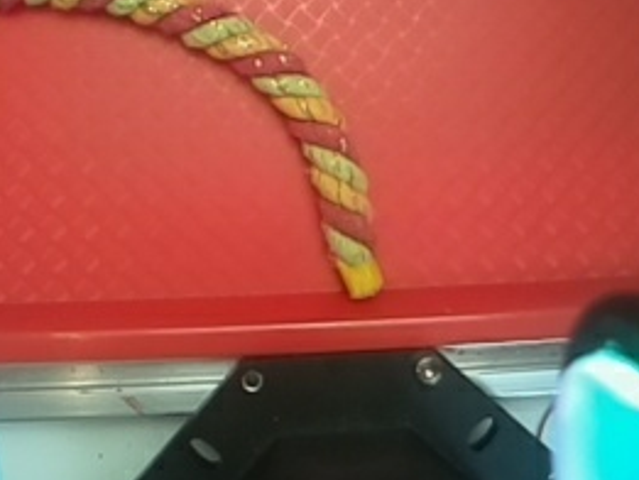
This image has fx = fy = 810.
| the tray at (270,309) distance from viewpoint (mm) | 286 |
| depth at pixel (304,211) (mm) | 290 |
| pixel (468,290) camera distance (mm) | 293 |
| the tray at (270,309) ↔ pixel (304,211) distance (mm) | 36 |
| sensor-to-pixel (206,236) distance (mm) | 289 |
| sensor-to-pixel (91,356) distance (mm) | 280 |
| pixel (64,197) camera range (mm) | 285 |
